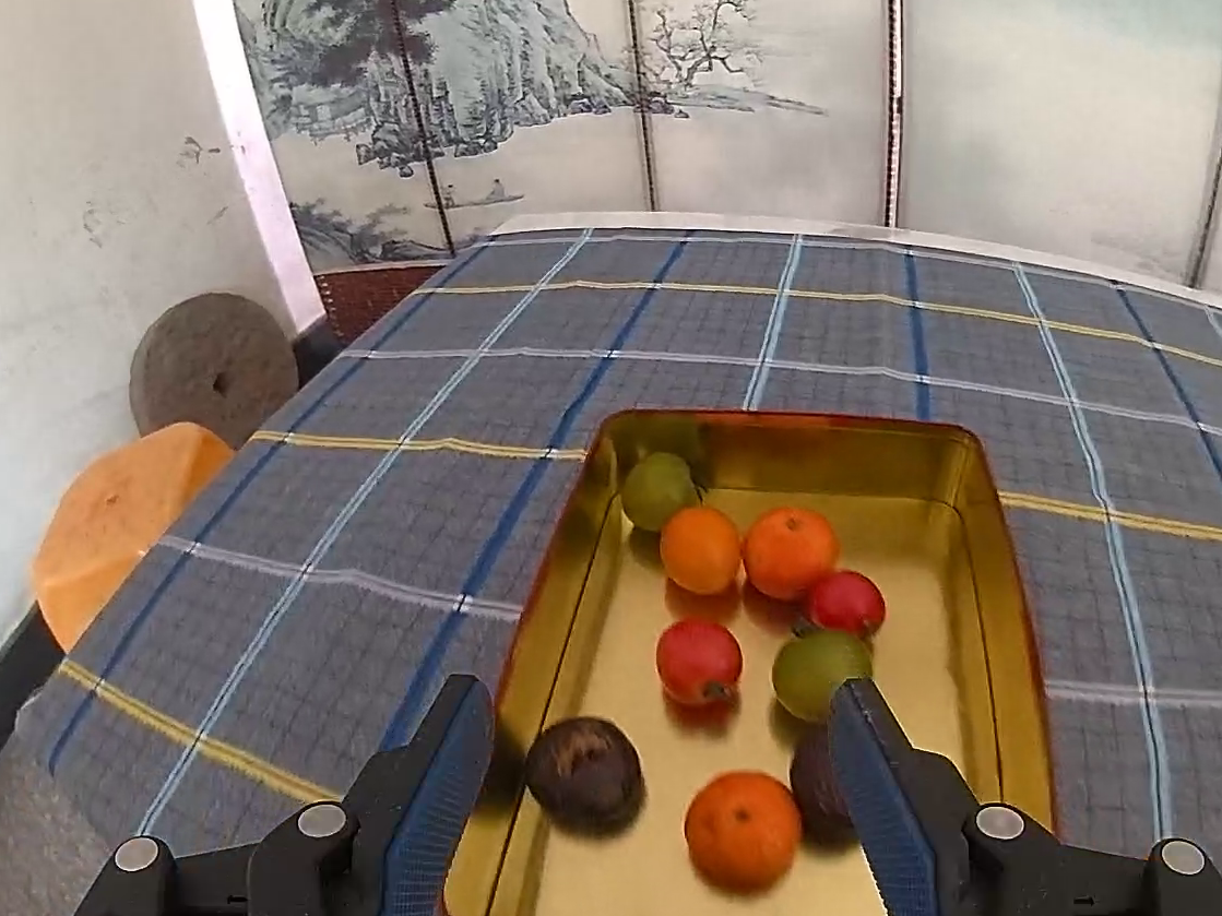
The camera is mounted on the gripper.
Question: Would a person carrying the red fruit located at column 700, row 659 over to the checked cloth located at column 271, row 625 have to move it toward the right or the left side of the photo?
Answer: left

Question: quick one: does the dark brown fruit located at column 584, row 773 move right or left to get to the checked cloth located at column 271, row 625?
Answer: left

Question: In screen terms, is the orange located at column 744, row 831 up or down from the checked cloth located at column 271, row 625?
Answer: down

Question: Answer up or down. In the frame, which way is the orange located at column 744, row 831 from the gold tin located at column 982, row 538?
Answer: down

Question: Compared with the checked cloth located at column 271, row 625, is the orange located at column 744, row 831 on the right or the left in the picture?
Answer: right

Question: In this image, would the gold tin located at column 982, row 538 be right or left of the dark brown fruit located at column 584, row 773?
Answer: right

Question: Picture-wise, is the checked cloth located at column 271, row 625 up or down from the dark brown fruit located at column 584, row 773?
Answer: up

